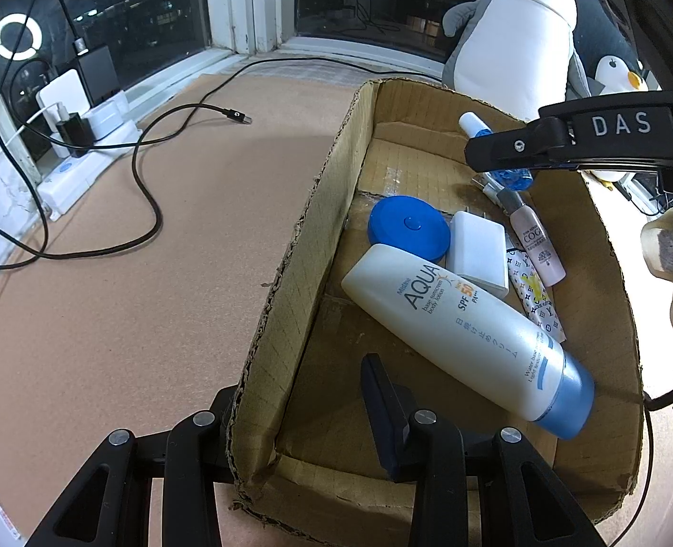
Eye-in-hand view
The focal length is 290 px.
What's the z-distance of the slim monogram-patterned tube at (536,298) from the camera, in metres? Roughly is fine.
~0.15 m
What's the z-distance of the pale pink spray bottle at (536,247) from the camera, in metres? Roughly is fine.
~0.16 m
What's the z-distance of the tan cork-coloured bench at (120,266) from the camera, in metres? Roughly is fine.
~0.15 m
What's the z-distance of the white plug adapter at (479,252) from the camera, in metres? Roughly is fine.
~0.15 m
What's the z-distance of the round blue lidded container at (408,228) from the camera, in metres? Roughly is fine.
~0.16 m
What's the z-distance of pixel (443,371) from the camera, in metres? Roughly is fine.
~0.13 m
